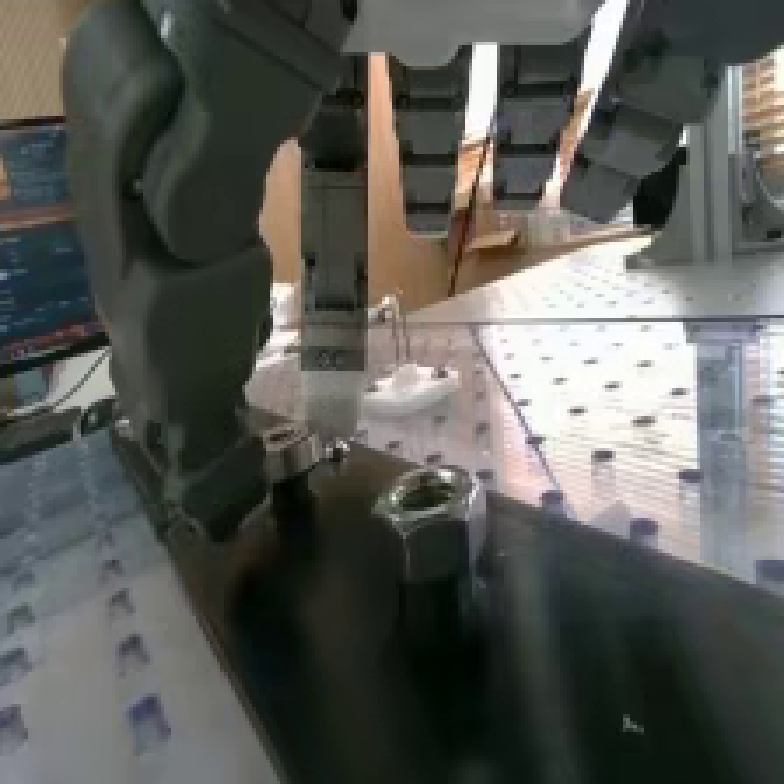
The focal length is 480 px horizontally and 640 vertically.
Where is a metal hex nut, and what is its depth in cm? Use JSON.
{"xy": [439, 516], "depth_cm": 8.1}
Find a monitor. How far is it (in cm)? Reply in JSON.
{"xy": [47, 313], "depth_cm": 84.8}
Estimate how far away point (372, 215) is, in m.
3.160
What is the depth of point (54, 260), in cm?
85.5
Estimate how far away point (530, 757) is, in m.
0.063
